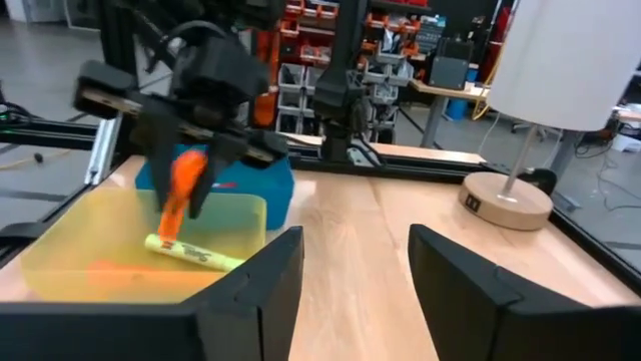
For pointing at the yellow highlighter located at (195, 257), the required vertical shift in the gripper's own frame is down.
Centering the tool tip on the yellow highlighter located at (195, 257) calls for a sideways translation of 0.14 meters to the left.
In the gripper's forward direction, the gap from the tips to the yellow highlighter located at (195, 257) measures 0.19 meters.
